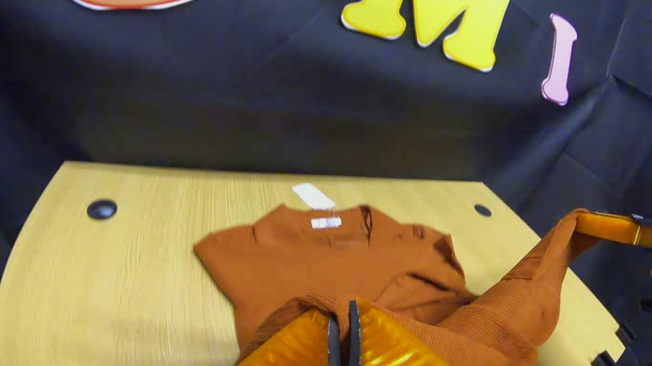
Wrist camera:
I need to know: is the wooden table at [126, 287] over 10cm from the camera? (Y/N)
Y
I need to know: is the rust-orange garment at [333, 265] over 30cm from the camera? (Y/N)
Y
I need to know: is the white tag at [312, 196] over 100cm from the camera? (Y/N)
N
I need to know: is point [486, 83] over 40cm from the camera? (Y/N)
Y
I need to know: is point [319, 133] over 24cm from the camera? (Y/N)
Y
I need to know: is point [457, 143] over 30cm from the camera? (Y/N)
Y
